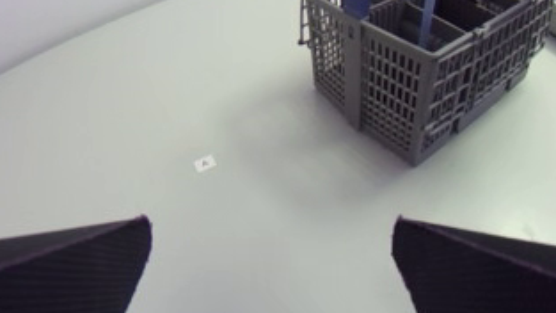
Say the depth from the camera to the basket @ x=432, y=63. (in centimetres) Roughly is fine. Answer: Around 25 centimetres.
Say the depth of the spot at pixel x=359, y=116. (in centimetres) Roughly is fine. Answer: Approximately 35 centimetres.
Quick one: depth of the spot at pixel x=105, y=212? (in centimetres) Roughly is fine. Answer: 34 centimetres, roughly.
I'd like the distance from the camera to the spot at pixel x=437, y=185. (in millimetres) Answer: About 318 millimetres from the camera.
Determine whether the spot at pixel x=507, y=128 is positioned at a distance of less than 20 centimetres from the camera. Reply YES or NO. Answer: NO
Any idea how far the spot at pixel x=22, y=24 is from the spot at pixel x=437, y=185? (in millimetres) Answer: Roughly 622 millimetres in a straight line.
